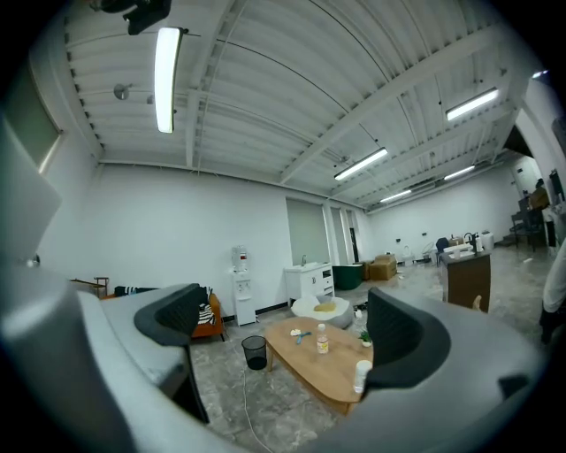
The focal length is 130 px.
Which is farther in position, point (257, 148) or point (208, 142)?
point (257, 148)

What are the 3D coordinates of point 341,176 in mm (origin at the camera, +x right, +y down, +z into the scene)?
(1275, -998, 2564)

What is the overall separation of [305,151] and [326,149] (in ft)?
1.352

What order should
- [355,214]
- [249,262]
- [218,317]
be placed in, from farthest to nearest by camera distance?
[355,214] → [249,262] → [218,317]

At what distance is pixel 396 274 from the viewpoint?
3170 millimetres

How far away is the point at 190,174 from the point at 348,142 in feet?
9.568

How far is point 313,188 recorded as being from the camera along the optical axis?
3592 mm

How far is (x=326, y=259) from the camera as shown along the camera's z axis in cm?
364.5

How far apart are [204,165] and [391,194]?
564.1 cm

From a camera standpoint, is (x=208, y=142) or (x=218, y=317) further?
(x=208, y=142)

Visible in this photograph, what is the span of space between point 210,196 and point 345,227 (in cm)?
429.9

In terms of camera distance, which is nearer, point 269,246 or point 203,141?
point 203,141

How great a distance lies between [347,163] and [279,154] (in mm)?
1503

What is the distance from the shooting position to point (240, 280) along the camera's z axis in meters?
1.923

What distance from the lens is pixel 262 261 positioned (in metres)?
2.480

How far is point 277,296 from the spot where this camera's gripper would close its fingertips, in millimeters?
2722

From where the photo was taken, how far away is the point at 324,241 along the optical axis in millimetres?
3778

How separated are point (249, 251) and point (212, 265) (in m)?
0.699

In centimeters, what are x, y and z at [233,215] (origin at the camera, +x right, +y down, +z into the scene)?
(-87.2, -16.3, 240.5)

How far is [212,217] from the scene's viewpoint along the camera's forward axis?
7.192 ft

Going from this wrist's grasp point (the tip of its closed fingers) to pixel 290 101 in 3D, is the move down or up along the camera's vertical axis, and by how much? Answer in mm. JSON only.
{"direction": "up", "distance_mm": 1585}

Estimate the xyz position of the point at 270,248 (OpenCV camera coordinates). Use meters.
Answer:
(-0.214, 0.481, 2.647)

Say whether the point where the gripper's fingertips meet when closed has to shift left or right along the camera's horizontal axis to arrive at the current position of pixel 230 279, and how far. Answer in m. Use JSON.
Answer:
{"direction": "left", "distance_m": 0.847}

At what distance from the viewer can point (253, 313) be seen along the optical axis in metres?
1.870

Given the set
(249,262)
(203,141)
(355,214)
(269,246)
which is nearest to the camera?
(203,141)

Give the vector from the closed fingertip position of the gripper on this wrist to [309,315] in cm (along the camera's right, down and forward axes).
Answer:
(38.6, 113.4, 141.4)

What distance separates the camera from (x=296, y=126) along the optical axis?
5.625ft
